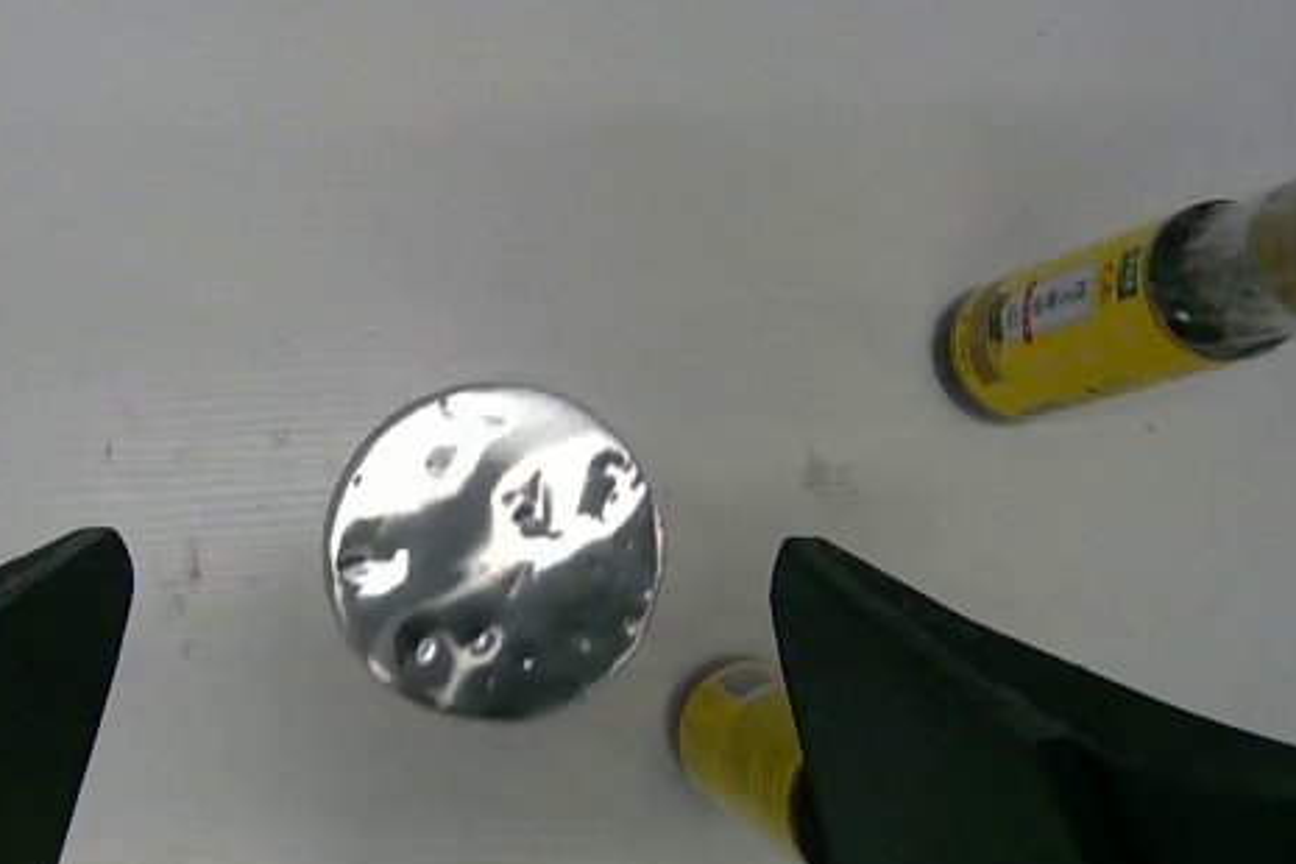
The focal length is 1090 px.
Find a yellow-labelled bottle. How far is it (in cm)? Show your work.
Position in the image: (1191, 291)
Edges: (1154, 225), (1196, 373)
Size in pixels = √((1196 - 1154)² + (373 - 225)²) = 154 px
Physical size ≈ 3.6 cm
Distance from the camera = focal length × physical size / size in pixels = 1090 × 3.6 / 154 = 25.5 cm
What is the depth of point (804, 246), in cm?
34.4
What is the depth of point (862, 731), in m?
0.12
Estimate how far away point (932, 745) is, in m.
0.10
